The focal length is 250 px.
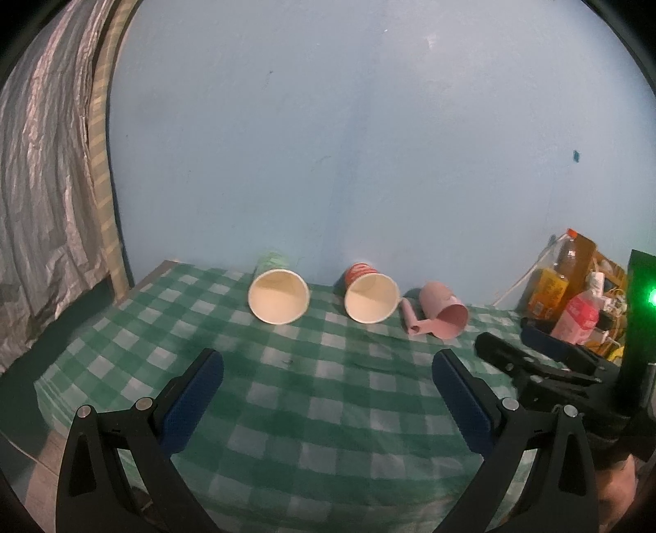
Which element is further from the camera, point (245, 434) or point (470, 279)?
point (470, 279)

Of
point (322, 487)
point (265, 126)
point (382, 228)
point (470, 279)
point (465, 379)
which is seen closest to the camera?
point (465, 379)

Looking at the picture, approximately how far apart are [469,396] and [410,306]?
0.393m

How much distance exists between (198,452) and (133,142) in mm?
556

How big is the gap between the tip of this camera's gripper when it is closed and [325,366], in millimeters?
193

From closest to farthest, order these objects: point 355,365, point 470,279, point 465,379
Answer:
1. point 465,379
2. point 355,365
3. point 470,279

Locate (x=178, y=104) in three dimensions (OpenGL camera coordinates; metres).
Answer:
(-0.280, 0.324, -0.331)

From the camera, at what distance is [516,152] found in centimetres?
36.8

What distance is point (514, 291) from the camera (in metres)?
0.516

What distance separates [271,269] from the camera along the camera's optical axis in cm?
34.8

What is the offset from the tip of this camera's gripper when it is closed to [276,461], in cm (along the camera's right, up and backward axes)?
(-4.5, -13.4, -5.1)

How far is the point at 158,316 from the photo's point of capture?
313 millimetres

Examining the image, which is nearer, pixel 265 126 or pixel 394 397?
pixel 394 397

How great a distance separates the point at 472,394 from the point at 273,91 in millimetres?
467

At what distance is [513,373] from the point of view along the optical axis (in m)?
0.112

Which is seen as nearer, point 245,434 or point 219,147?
point 245,434

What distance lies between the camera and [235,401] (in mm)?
232

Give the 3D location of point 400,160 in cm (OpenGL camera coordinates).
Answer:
(12.9, 20.2, -39.6)

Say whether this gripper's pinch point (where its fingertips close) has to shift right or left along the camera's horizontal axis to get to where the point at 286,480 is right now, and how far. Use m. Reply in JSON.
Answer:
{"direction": "left", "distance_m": 0.035}

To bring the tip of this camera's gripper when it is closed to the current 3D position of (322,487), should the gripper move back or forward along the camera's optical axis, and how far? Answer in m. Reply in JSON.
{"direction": "forward", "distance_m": 0.034}

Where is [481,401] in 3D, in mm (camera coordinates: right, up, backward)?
(51, -42, -65)

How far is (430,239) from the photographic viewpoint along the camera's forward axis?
1.517 ft

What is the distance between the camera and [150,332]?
0.281m

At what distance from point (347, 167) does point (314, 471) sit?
1.411 ft

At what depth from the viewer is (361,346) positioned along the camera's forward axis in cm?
35.3

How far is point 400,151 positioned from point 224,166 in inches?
12.28

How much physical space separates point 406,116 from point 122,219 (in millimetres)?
625
